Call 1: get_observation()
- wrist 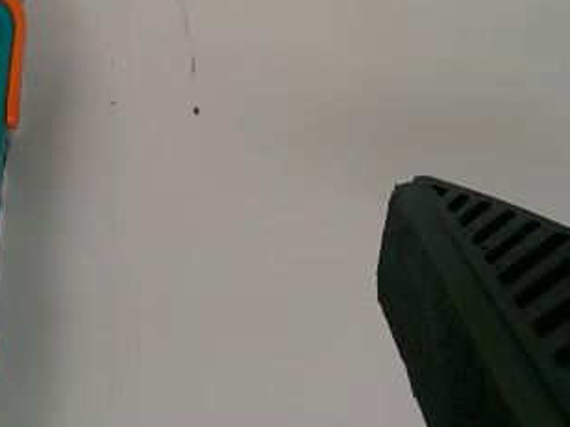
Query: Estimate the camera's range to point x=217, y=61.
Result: 51.3 cm
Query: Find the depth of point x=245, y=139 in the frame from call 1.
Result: 49.4 cm
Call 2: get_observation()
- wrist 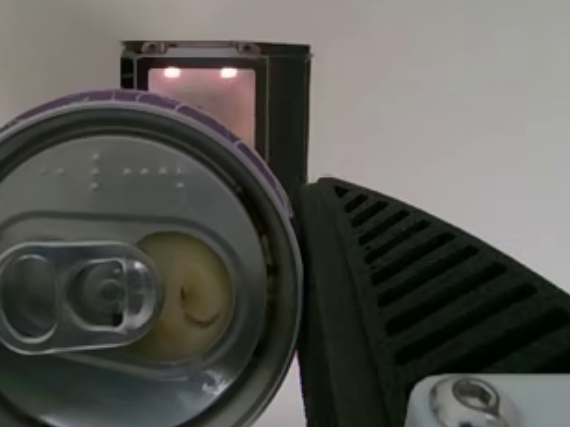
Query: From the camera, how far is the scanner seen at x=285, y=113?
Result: 27.3 cm
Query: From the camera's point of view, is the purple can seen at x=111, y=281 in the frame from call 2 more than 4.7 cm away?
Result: Yes
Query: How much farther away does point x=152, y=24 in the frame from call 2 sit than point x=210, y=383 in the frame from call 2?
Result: 14.9 cm
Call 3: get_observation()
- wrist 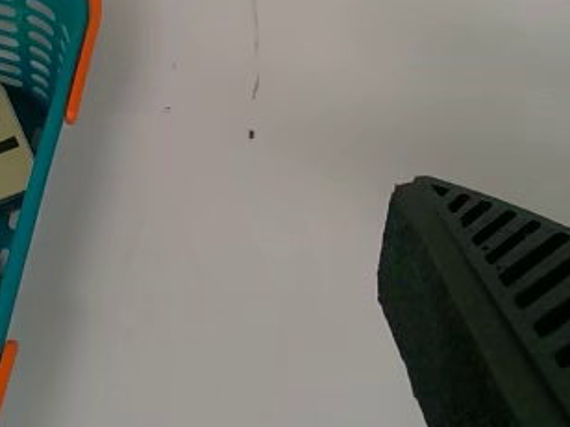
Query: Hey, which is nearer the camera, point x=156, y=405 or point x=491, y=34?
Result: Point x=156, y=405
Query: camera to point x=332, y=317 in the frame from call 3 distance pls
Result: 46.3 cm
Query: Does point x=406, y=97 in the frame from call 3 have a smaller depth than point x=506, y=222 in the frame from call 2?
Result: No
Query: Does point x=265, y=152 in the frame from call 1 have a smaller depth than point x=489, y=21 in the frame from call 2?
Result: No
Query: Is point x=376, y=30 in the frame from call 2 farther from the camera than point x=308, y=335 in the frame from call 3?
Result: No
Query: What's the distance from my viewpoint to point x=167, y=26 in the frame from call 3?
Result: 49.5 cm
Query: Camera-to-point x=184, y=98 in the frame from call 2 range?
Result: 26.4 cm
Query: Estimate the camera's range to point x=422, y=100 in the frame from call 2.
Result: 28.3 cm
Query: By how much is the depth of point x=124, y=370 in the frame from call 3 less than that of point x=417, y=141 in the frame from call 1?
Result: 9.2 cm
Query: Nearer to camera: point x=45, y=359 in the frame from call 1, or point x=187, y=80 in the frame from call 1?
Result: Point x=45, y=359 in the frame from call 1
